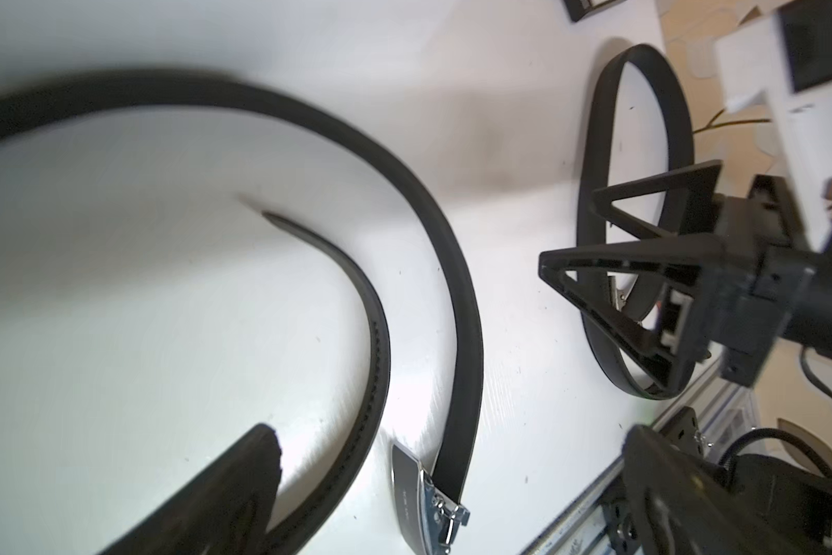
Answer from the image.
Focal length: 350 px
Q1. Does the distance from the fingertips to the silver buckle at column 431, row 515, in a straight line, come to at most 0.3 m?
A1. Yep

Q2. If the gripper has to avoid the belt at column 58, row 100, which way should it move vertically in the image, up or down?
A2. Down

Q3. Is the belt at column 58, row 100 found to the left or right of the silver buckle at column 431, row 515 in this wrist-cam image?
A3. Left

